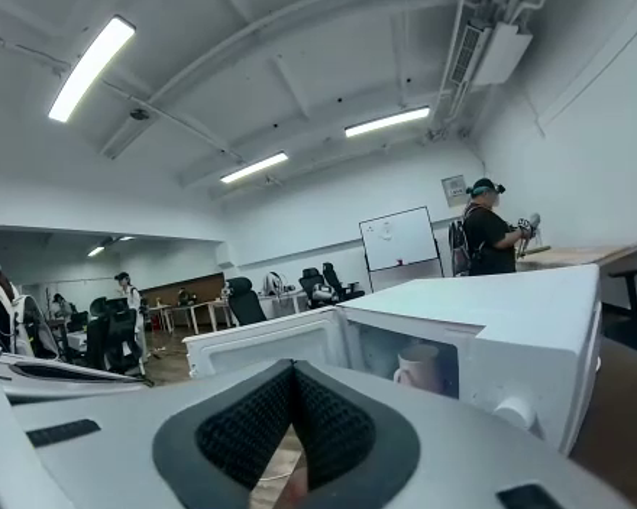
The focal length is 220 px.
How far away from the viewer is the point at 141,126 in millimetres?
2194

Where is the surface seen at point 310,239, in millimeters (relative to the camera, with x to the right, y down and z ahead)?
(-167, -324, 4625)

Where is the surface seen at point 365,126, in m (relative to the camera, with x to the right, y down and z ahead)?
(0.687, -1.807, 2.844)

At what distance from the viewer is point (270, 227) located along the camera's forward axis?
4857 mm

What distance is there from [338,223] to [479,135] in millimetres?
3313

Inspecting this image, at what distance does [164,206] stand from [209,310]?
2763 millimetres

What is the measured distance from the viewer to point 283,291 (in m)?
3.790

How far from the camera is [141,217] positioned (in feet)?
9.976

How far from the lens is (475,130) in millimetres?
3499

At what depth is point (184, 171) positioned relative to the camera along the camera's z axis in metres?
3.852

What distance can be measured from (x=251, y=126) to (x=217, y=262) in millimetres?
3236

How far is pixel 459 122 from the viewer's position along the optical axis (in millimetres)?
3545

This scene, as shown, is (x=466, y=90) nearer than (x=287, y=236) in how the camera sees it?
Yes

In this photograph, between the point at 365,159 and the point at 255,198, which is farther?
the point at 255,198

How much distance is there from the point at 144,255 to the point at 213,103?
511.0cm

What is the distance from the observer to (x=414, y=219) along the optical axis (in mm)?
3679

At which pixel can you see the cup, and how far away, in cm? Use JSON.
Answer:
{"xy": [420, 368], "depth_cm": 35.8}
